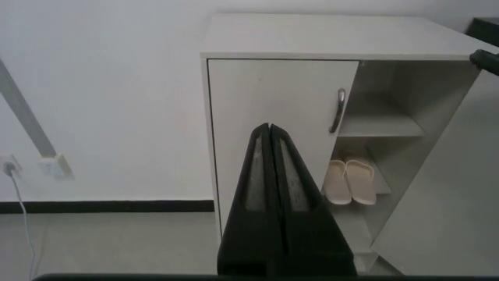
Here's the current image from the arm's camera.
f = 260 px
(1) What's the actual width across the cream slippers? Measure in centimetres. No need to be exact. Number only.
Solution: 7
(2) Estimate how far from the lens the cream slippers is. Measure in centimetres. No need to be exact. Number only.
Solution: 68
